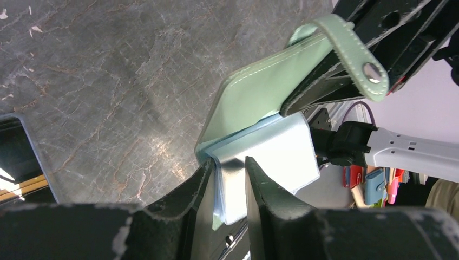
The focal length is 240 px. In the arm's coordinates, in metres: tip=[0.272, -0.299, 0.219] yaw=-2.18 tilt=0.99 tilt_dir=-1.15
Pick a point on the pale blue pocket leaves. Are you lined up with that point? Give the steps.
Pale blue pocket leaves: at (271, 152)
Spot straight below the gripper: (228, 159)
Offset right in the image ≈ 0.031 m
Offset up in the image ≈ 0.002 m
Image right, in the arm's axes = (cos(yaw), sin(yaw)) = (cos(-2.18), sin(-2.18)) = (-0.572, -0.820)
Image up, in the arm's axes = (-sin(yaw), cos(yaw)) = (0.820, -0.572)
Move = offset right · image right + offset up · image up = 0.031 · (-0.572, -0.820) + 0.002 · (0.820, -0.572) = (-0.016, -0.027) m
Goal = tip + move = (0.272, -0.299) + (-0.016, -0.027) = (0.256, -0.326) m
Distance to move = √((-0.016)² + (-0.027)²) = 0.031 m
Lined up (within 0.02 m)? 0.031 ≥ 0.02, so no
